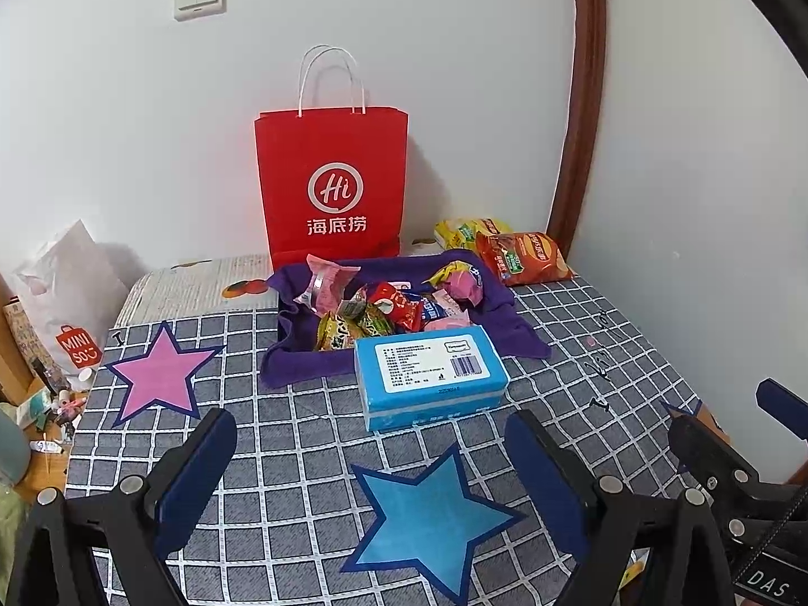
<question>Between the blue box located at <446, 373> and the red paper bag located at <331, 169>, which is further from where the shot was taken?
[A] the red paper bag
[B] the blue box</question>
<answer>A</answer>
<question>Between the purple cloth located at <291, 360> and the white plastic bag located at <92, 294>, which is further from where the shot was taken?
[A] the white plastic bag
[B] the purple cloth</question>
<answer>A</answer>
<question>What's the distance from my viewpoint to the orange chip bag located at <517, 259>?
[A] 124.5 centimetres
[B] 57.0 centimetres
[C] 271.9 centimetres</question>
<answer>B</answer>
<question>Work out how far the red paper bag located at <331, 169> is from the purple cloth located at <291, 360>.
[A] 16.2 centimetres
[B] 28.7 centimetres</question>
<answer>B</answer>
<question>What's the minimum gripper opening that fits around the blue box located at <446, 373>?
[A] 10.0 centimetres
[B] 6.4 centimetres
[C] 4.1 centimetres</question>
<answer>A</answer>
